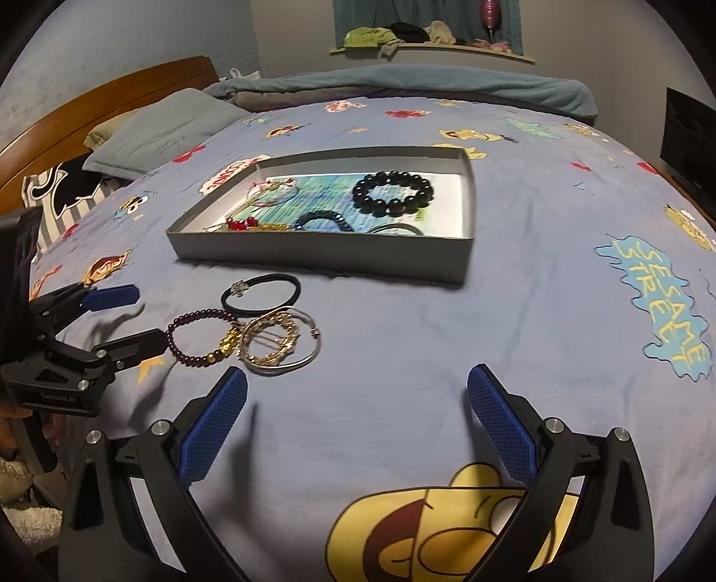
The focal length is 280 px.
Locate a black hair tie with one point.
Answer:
(262, 293)

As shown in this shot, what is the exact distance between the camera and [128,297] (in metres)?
0.188

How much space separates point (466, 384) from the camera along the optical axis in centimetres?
12.2

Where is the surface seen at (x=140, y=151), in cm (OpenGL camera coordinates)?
(-70.1, 46.6, -60.6)

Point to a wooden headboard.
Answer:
(90, 108)

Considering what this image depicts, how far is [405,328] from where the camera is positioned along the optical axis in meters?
0.152

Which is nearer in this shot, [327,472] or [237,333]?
[327,472]

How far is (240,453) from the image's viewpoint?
0.111m

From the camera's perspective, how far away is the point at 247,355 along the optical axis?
0.148m

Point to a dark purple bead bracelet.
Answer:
[202, 337]

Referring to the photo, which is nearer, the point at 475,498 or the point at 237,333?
the point at 475,498

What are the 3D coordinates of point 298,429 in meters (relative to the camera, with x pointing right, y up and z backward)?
(-0.027, -0.064, -0.118)

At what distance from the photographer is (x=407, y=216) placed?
240 mm

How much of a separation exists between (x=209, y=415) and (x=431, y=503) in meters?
0.096

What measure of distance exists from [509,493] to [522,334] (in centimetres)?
8.8

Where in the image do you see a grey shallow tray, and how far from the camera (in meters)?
(313, 258), 0.195 meters

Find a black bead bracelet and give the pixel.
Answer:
(393, 194)

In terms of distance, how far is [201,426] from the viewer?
7.0 cm

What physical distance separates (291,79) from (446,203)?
3.969ft

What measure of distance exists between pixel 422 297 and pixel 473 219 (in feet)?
0.210

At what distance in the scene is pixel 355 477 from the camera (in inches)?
3.97
